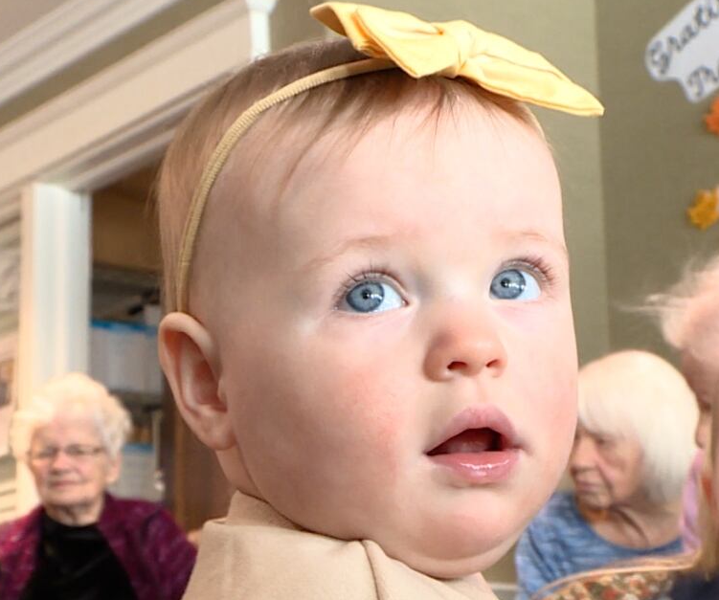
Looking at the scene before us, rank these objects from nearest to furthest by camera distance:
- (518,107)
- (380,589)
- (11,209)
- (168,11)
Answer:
(380,589)
(518,107)
(168,11)
(11,209)

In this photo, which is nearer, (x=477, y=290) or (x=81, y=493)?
(x=477, y=290)

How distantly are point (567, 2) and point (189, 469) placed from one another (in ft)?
6.23

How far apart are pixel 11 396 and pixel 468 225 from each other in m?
3.00

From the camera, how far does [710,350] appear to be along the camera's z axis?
1311 mm

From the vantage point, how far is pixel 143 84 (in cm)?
298

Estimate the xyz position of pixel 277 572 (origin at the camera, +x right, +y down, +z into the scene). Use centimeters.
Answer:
(-4, 14, 61)

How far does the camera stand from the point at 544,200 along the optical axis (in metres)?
0.68

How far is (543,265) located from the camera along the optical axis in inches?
26.6

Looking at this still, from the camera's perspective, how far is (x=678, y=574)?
1124 mm

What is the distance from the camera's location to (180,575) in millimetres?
2463

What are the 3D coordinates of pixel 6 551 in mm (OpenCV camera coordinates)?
(-703, 501, 2435)

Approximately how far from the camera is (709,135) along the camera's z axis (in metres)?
2.49

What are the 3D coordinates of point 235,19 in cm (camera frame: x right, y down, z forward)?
(-27, -61, 268)

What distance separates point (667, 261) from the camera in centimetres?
257

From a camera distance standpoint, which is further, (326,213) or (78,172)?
(78,172)

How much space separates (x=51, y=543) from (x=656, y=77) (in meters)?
1.60

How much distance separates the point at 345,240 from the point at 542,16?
7.51 ft

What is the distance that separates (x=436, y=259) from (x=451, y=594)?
17cm

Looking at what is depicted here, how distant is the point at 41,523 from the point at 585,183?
140 cm

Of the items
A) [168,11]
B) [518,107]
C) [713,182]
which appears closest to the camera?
[518,107]

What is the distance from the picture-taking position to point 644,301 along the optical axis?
8.54 ft
